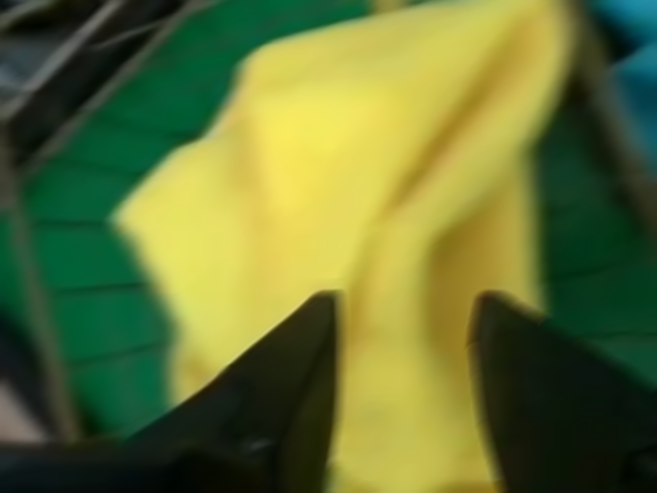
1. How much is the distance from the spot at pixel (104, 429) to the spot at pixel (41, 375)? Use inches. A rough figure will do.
2
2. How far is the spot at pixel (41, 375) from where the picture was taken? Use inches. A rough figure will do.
14
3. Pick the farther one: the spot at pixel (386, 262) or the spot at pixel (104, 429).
spot at pixel (104, 429)
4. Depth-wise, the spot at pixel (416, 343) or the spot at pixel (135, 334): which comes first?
spot at pixel (416, 343)
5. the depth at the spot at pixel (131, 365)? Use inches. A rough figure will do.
14
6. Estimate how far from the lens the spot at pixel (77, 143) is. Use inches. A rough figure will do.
15
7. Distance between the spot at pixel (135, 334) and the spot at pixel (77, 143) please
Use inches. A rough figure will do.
5
